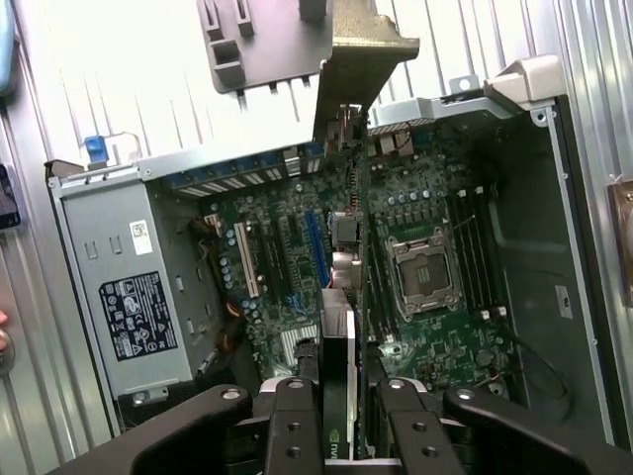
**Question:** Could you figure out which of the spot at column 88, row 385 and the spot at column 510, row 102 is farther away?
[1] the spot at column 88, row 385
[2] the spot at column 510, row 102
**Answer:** 1

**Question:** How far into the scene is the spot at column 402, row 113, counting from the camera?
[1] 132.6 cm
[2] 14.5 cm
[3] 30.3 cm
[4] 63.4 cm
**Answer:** 3

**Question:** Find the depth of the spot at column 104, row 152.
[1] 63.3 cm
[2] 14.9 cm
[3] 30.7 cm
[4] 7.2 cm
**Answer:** 3

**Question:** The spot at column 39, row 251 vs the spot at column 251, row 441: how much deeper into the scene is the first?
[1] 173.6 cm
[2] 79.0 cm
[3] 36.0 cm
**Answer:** 3

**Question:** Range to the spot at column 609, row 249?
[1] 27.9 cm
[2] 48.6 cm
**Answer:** 2

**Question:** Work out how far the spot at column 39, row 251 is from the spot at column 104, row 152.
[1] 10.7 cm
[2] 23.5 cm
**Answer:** 2

